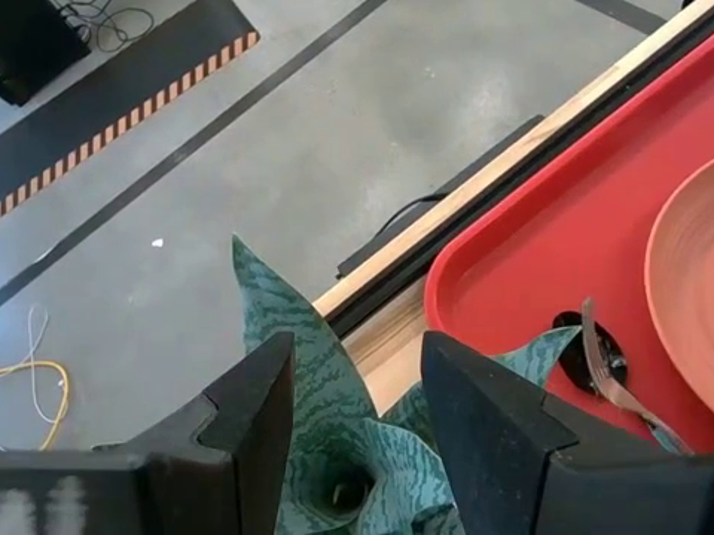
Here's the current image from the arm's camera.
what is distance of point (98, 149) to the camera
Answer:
191.5 centimeters
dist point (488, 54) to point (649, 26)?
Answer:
45.5 centimeters
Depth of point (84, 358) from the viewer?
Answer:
151.3 centimeters
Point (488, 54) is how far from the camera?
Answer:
161.4 centimeters
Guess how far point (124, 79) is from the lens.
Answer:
206.5 centimeters
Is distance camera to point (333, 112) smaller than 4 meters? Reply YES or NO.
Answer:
YES
